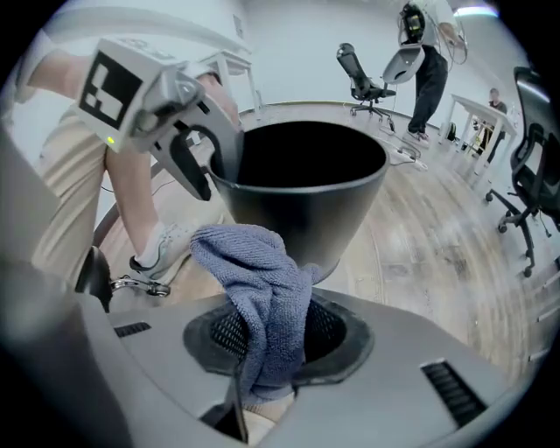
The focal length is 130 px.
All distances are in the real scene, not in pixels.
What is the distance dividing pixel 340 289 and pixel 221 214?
0.400 m

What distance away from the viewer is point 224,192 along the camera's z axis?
11.4 centimetres

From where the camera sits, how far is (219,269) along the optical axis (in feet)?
0.239

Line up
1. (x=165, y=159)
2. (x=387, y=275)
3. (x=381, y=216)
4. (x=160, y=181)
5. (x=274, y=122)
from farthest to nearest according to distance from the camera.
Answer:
(x=274, y=122) → (x=160, y=181) → (x=381, y=216) → (x=387, y=275) → (x=165, y=159)

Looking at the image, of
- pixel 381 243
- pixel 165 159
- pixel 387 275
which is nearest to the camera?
pixel 165 159

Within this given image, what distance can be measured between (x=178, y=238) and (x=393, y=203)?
69.3cm

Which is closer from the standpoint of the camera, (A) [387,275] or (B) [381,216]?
(A) [387,275]

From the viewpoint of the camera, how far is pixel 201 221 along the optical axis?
36.4cm

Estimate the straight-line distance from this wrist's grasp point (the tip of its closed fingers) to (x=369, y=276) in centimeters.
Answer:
28.1

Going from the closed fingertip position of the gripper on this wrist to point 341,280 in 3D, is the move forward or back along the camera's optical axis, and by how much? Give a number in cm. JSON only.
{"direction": "forward", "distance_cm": 16.2}

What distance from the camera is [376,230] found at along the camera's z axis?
0.335 metres

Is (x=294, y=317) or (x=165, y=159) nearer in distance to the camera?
(x=294, y=317)

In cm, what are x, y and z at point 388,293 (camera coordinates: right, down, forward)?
(25.4, 16.3, 22.8)

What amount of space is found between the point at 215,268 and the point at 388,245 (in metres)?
0.411

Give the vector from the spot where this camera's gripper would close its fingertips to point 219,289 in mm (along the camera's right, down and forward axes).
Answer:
(-135, 109, 179)

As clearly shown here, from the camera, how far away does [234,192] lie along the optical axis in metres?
0.104

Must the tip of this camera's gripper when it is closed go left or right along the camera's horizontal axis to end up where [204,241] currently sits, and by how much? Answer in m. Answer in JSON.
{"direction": "left", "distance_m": 0.040}

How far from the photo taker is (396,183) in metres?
0.460

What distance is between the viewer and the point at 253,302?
0.069 meters

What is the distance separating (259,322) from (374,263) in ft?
1.082

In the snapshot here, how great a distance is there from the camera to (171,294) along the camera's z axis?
0.907 feet

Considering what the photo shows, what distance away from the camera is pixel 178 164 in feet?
0.416

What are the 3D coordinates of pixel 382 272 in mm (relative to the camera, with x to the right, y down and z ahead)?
(255, 123, 261)

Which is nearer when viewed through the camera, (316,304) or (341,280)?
(316,304)

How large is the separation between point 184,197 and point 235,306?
25.57 inches

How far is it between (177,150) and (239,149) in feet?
0.252

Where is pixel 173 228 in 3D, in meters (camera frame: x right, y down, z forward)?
(-0.269, 0.017, 0.291)
